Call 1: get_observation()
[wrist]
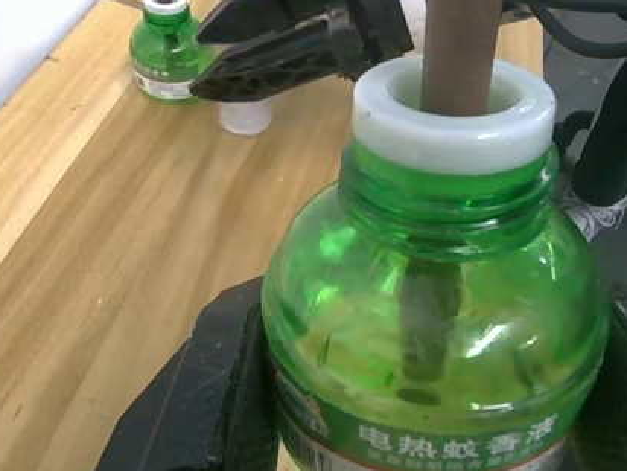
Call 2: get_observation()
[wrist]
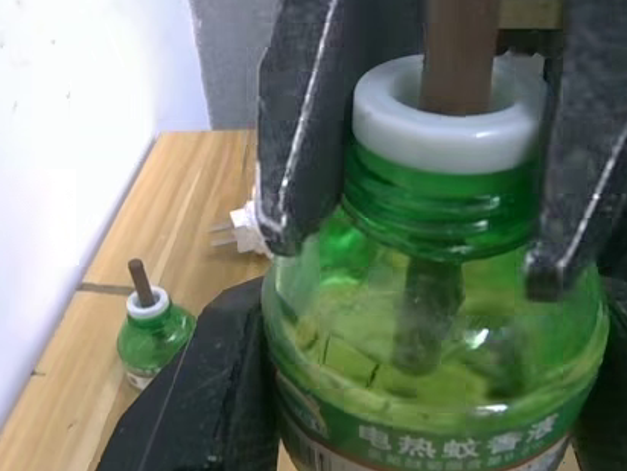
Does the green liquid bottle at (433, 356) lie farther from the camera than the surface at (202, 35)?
no
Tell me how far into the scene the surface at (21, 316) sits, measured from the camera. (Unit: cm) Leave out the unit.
35
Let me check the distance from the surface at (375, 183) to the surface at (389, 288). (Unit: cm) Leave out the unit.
1
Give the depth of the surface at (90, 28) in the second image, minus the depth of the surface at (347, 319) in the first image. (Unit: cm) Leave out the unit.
38
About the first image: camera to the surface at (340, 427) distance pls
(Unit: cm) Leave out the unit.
7
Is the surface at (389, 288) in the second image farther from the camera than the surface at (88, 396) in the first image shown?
no
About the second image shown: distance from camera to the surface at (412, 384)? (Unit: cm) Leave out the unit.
6
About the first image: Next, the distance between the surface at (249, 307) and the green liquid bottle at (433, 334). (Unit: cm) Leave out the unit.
3
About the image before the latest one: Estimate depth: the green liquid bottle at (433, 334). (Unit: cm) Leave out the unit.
6
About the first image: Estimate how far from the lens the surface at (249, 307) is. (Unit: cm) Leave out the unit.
8
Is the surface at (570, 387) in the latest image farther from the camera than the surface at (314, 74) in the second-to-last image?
no
